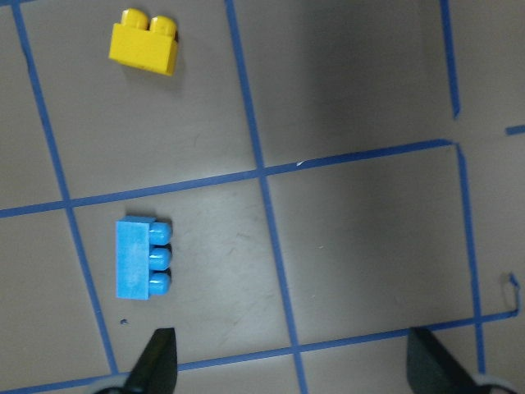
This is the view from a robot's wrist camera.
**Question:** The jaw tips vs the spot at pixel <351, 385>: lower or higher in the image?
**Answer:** higher

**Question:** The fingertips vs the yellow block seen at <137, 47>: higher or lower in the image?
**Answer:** lower

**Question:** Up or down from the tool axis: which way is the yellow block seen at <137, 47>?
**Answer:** up

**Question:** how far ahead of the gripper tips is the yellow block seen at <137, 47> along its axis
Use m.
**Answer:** 0.27 m

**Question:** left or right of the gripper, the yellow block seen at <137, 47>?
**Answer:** left

